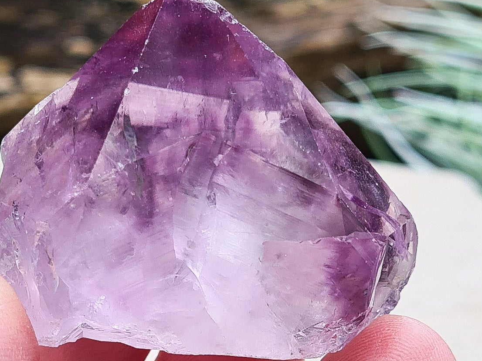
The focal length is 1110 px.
Does the translucent purple crystal @ (195,202) measure wider than 0.08 m across? Write 1 for yes and 0 for no.

0

From where this photo was taken, how far away is the translucent purple crystal @ (195,202) (meters)? Reply in plain English.

Looks like 0.135 m.

